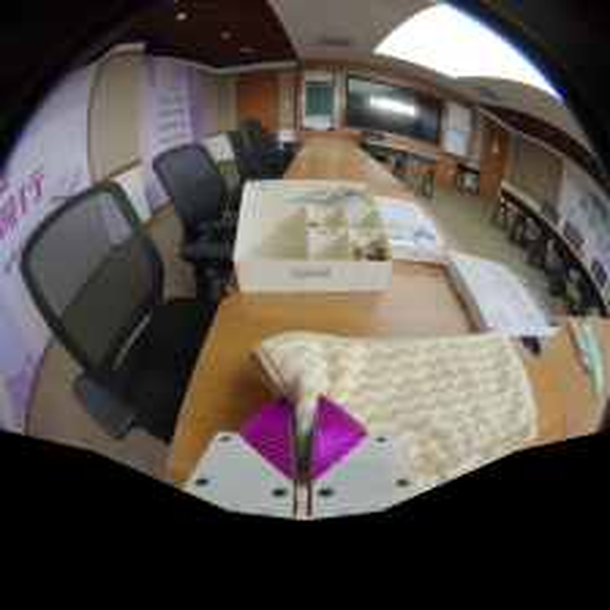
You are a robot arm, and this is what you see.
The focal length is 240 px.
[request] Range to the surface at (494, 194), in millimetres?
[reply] Approx. 4500 mm.
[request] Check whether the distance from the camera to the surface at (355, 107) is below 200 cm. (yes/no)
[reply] No.
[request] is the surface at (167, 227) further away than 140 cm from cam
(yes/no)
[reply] Yes.
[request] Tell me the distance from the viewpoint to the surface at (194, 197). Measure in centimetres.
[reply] Approx. 93.3 cm.
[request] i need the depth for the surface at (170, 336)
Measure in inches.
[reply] Approx. 25.7 in.
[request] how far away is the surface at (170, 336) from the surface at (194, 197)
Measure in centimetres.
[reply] Approx. 66.0 cm.
